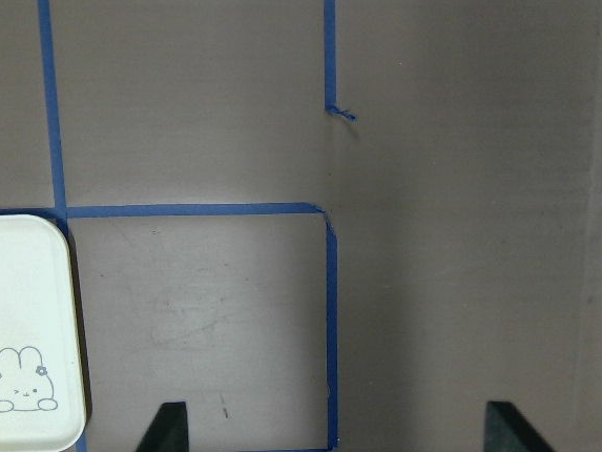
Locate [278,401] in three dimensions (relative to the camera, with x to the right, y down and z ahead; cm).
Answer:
(-2.1, 16.7, 46.1)

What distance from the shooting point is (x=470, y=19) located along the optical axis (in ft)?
1.39

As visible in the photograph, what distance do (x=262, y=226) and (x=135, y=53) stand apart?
18.3cm

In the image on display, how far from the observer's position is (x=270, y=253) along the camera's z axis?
1.455ft

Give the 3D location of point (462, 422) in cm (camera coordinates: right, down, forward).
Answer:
(15.8, 19.1, 47.0)

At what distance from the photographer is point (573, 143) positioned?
0.44 meters

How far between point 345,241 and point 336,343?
9.7 cm

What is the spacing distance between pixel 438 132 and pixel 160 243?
0.879 feet

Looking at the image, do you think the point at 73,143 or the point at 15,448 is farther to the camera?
the point at 15,448

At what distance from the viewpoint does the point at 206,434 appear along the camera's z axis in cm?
46.3

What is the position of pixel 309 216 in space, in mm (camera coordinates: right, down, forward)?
(8, -9, 440)

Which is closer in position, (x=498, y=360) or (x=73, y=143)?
(x=73, y=143)

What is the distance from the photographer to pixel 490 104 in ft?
1.42

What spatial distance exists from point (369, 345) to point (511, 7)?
325 mm

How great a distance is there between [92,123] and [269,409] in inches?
12.04

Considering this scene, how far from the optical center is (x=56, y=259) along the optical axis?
435 mm

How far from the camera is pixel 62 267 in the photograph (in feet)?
1.43

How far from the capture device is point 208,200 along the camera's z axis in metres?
0.44

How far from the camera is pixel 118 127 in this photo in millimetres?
426

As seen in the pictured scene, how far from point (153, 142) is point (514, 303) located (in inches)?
14.22
